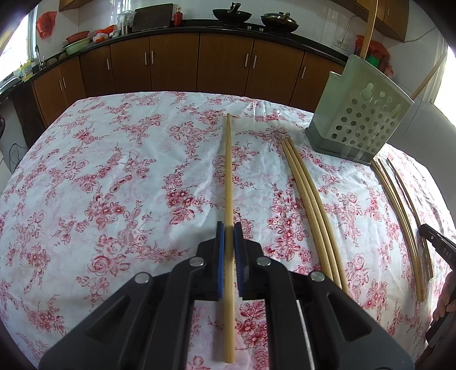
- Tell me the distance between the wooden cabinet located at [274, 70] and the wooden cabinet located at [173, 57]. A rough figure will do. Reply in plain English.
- I get 75 centimetres.
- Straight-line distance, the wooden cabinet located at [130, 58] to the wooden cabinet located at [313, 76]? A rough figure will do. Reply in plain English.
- I'd say 145 centimetres.
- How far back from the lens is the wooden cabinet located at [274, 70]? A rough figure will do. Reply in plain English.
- Roughly 106 centimetres.
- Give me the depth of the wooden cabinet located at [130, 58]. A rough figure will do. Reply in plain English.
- Maybe 95 centimetres.
